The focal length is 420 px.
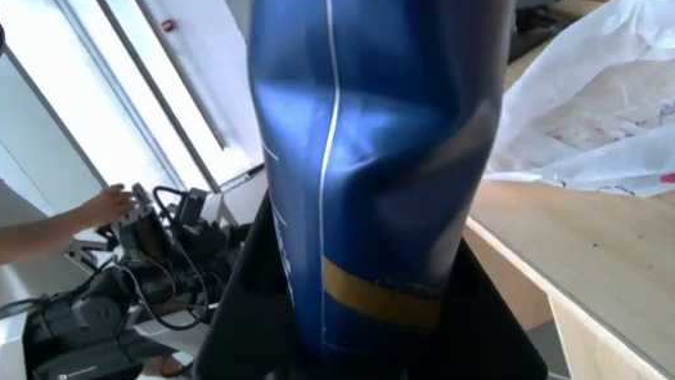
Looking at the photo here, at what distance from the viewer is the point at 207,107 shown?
10.161 feet

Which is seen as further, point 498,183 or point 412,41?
point 498,183

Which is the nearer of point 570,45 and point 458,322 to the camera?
point 458,322

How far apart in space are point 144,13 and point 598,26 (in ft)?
9.71

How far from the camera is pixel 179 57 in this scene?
294.3 centimetres

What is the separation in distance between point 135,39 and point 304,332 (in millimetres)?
3261

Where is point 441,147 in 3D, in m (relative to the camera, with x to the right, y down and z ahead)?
(0.012, -0.005, 0.049)

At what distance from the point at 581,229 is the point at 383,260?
16.34 inches

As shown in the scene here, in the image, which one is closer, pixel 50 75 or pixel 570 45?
pixel 570 45

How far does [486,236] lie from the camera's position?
0.47m

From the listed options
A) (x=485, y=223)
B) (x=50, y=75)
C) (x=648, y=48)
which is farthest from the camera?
(x=50, y=75)

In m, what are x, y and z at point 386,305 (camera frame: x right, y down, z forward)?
(0.007, 0.017, 0.062)

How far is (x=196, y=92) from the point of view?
3045 mm

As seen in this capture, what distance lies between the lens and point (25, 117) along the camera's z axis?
8.630ft

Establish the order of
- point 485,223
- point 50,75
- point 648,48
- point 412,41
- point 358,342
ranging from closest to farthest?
point 412,41
point 358,342
point 485,223
point 648,48
point 50,75

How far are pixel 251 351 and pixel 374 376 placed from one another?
0.066 ft

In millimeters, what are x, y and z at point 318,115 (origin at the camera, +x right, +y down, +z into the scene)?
(-2, -9, 49)

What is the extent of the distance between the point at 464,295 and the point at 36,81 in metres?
3.41

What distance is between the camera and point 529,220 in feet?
1.48

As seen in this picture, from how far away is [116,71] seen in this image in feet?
9.33

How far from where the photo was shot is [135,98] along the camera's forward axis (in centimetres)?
292.6

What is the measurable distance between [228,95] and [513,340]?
3223 millimetres

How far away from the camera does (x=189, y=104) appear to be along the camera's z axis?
305.0cm
